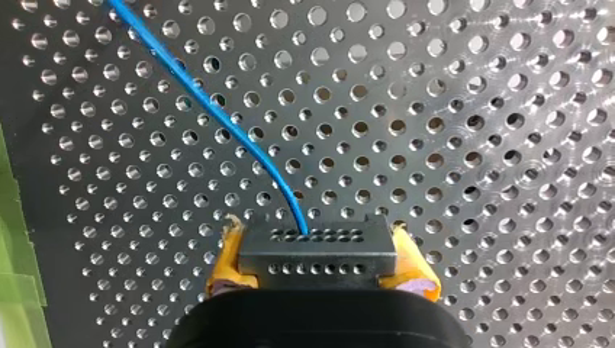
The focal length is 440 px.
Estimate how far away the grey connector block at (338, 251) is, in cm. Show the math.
Physical size ≈ 4.3 cm
Edges: (240, 251), (395, 251)
Size in the image = 395 - 240 = 155 px
Distance = focal length · physical size / size in the image = 440 · 4.3 / 155 = 12.2 cm
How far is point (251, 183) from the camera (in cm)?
26.2
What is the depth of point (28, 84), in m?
0.259
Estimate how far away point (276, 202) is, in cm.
26.5
